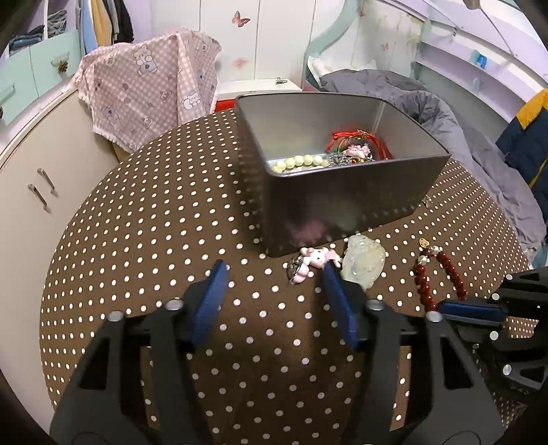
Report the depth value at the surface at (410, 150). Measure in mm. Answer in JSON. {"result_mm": 151}
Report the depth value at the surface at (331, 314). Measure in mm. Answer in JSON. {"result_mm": 110}
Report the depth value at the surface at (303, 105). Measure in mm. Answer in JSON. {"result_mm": 150}
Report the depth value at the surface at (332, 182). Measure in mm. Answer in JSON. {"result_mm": 91}
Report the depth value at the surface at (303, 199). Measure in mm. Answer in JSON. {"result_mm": 94}
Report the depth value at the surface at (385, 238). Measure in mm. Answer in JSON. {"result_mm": 145}
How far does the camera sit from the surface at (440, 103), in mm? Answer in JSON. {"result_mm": 655}
